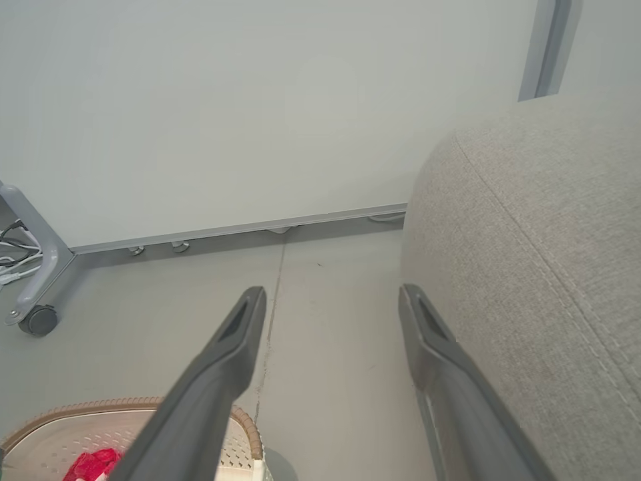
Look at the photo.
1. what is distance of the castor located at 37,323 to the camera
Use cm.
63.8 cm
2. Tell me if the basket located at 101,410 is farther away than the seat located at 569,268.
Yes
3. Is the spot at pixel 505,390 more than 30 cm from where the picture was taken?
No
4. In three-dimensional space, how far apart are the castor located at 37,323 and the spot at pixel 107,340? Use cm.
16.1 cm
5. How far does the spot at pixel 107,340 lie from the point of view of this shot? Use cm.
61.5 cm
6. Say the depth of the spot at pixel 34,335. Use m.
0.649 m
